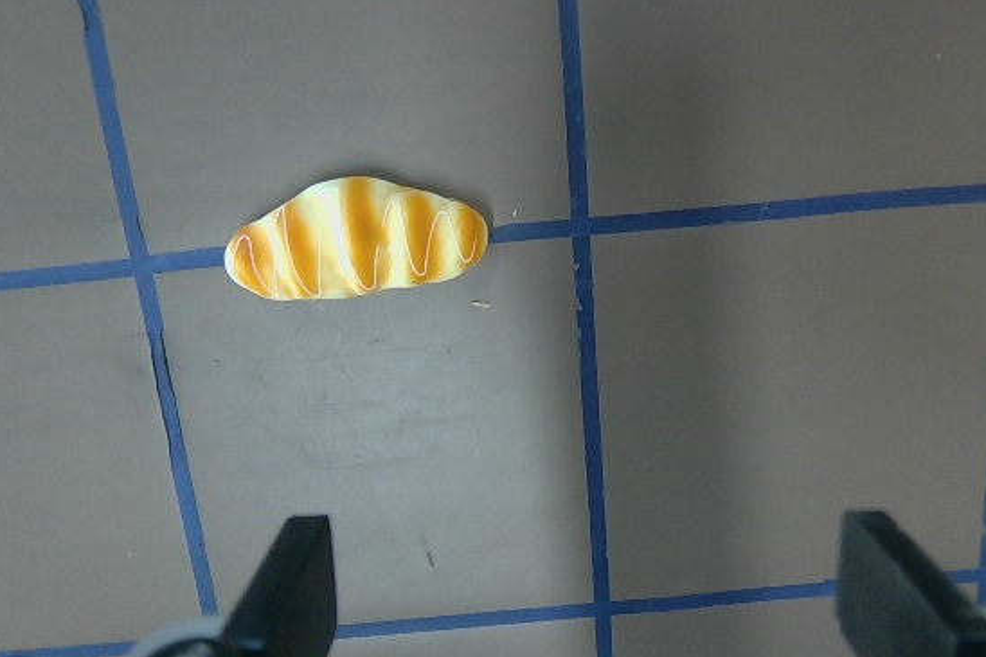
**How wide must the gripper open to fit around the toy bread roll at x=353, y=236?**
58 mm

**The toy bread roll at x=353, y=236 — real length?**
133 mm

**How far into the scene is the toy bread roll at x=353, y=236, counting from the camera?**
423 mm

